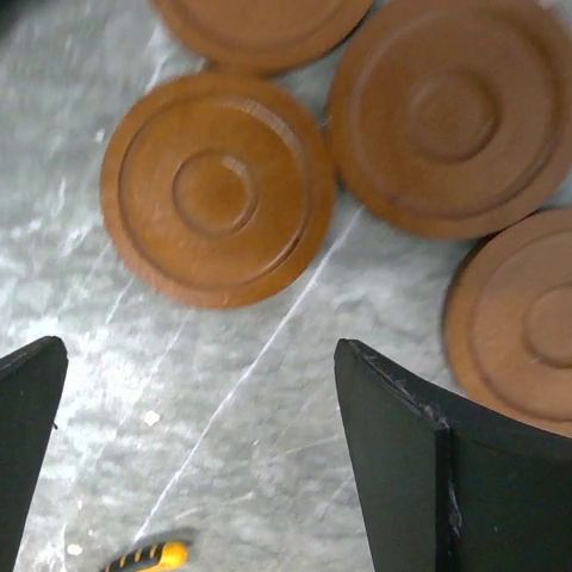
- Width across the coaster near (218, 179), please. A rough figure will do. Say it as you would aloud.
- Eleven centimetres
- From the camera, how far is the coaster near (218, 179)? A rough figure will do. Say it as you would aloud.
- Twenty-four centimetres
